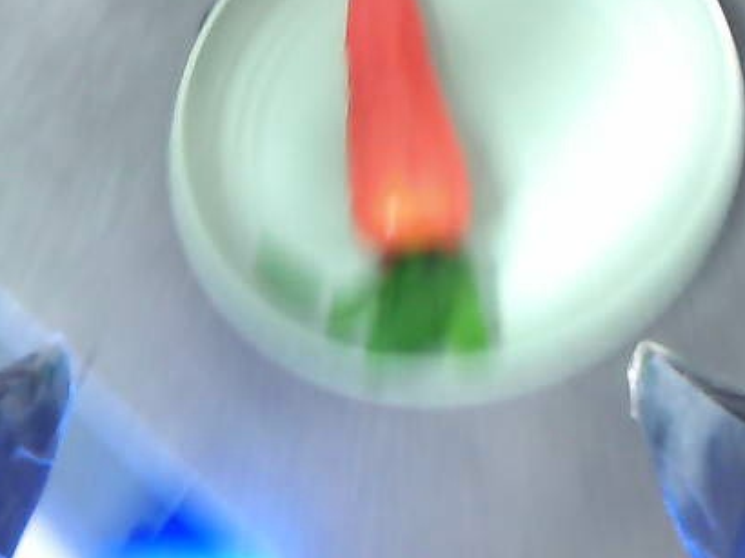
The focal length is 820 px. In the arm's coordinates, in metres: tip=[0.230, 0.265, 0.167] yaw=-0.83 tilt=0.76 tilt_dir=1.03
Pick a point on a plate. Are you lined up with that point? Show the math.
Plate: at (598, 102)
Going straight down, the gripper lands at: (471, 442)
Error right in the picture ≈ 0.051 m
Error up in the picture ≈ 0.117 m
Picture right, in the arm's axes = (cos(yaw), sin(yaw)) = (cos(-0.83), sin(-0.83)) = (0.675, -0.738)
Picture up, in the arm's axes = (-sin(yaw), cos(yaw)) = (0.738, 0.675)
Move = error right * picture right + error up * picture up = 0.051 * (0.675, -0.738) + 0.117 * (0.738, 0.675) = (0.121, 0.041) m
Target = tip + move = (0.230, 0.265) + (0.121, 0.041) = (0.351, 0.306) m
Length of the move = sqrt(0.121^2 + 0.041^2) = 0.128 m
Lined up (within 0.02 m)? 0.128 >= 0.02, so no
